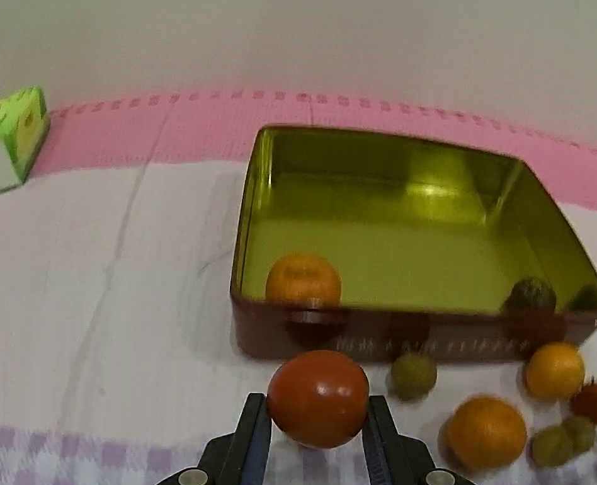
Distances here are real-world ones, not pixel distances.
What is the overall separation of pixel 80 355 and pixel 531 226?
353 millimetres

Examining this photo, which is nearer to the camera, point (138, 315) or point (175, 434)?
point (175, 434)

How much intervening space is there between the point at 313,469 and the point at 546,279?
23.4cm

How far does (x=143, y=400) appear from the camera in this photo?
0.592 ft

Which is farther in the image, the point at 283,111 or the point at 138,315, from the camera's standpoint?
the point at 283,111

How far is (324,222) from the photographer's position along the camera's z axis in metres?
0.289

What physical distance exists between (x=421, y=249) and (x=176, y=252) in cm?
17.5

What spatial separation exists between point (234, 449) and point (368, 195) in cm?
26.0

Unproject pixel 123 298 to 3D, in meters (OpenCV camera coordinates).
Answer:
(-0.112, 0.033, 0.227)

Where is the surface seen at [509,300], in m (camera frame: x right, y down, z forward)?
(0.151, 0.037, 0.246)

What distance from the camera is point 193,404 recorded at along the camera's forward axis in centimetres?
18.3

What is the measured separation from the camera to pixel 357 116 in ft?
1.384

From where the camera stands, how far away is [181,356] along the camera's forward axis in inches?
7.96

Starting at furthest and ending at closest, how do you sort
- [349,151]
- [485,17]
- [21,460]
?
[485,17]
[349,151]
[21,460]

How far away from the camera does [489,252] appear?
0.281m

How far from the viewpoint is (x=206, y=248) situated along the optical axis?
262 millimetres

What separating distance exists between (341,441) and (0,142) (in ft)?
1.260

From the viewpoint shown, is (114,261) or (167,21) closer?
(114,261)

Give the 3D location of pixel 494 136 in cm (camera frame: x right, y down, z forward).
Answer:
(24.2, -14.2, 43.1)

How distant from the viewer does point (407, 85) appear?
17.53 inches

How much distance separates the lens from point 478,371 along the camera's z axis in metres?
0.205

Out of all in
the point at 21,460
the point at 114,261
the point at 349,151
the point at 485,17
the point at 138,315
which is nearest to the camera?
the point at 21,460
